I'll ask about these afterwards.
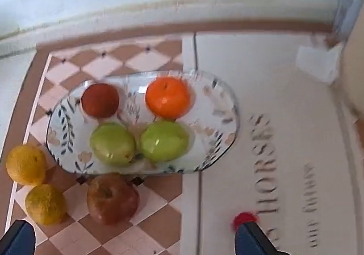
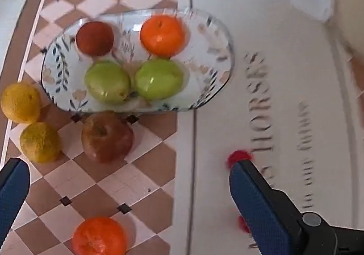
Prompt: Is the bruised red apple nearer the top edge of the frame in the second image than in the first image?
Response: yes

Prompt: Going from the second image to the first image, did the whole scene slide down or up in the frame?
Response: down

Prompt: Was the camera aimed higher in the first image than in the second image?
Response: yes

